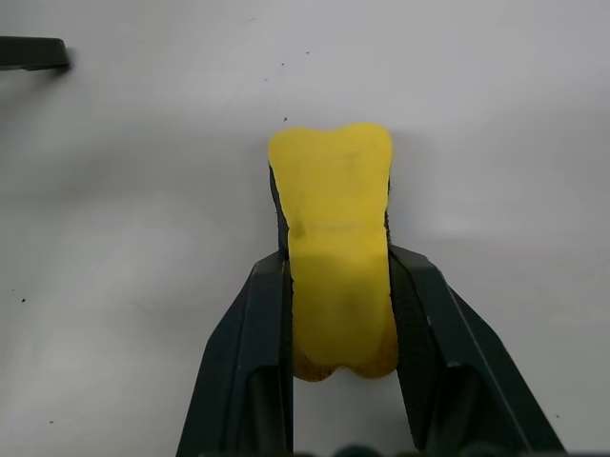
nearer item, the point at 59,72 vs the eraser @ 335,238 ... the eraser @ 335,238
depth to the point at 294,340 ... 8.6cm
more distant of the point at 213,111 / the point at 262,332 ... the point at 213,111
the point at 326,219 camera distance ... 9.2cm
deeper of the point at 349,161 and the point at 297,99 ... the point at 297,99
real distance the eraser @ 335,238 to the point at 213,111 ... 7.2cm
